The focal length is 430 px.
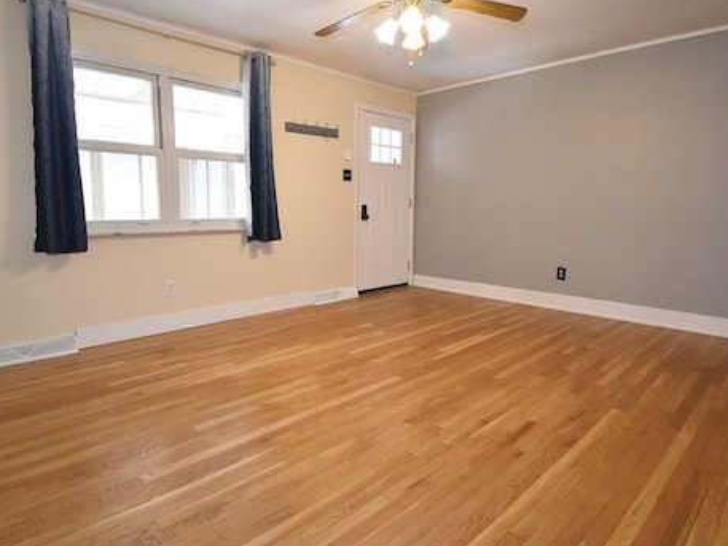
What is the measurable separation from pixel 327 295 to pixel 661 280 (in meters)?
3.17

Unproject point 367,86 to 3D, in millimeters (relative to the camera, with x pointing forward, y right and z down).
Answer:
(4882, 26, -2173)

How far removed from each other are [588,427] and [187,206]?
3271 millimetres

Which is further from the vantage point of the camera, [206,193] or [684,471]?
[206,193]

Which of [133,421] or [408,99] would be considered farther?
[408,99]

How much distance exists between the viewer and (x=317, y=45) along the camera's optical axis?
12.3ft

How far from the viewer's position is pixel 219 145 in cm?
375

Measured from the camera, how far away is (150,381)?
257 cm

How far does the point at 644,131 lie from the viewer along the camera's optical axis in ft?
12.9

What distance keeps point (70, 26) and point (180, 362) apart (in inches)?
98.5

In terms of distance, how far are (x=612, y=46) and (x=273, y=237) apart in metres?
3.54

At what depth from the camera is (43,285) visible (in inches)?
114

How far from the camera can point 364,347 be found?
325cm

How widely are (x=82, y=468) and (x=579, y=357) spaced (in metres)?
3.05

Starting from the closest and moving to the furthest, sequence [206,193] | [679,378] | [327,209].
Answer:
[679,378] → [206,193] → [327,209]

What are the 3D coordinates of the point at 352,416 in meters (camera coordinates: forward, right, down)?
(2.21, -0.06, 0.73)

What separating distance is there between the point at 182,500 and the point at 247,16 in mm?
3225

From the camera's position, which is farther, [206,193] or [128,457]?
[206,193]

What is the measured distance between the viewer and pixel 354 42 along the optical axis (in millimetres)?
3648

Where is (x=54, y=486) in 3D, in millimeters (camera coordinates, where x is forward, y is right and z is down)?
(1607, -1188, 816)

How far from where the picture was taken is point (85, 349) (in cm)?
306

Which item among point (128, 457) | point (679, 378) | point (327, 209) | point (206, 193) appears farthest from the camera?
point (327, 209)

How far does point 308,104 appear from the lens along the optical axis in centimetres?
432
